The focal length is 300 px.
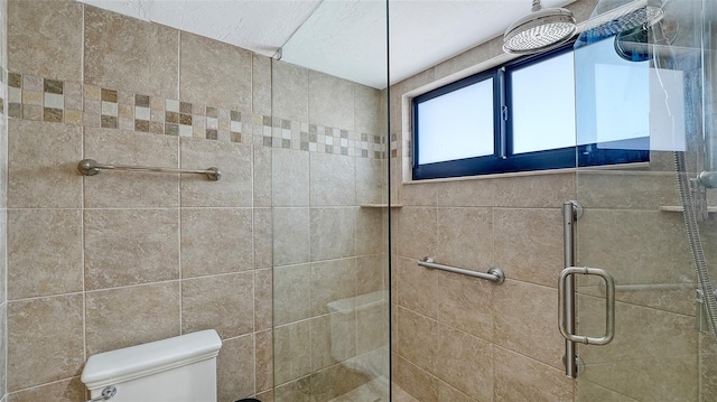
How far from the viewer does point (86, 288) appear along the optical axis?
112 cm

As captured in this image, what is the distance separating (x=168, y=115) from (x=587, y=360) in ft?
6.14

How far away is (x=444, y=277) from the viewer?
1.69m

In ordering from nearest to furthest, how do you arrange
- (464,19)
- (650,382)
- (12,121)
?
(650,382) < (12,121) < (464,19)

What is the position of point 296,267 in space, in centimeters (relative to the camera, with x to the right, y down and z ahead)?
(-29, 31, 138)

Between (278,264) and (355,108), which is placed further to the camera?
(278,264)

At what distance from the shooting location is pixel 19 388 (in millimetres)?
1024

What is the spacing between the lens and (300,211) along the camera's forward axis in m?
1.33

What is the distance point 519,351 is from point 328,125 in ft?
4.26

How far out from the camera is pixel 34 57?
1058 mm

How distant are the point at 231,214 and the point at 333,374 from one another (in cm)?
83

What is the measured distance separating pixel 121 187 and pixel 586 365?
1.86m

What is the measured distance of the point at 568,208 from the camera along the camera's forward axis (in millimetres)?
1092

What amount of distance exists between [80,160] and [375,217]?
44.3 inches

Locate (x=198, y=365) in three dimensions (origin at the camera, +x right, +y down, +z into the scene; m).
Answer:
(-0.64, 0.66, 1.19)

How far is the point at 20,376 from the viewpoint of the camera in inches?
40.4

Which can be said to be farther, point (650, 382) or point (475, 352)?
point (475, 352)

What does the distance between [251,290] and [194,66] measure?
1065 millimetres

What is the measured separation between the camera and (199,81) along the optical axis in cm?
135

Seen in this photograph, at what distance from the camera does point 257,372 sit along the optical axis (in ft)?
4.73

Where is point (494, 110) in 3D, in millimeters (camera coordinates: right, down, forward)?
(729, -486, 1596)

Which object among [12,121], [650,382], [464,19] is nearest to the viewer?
[650,382]

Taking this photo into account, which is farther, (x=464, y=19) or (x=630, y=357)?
(x=464, y=19)
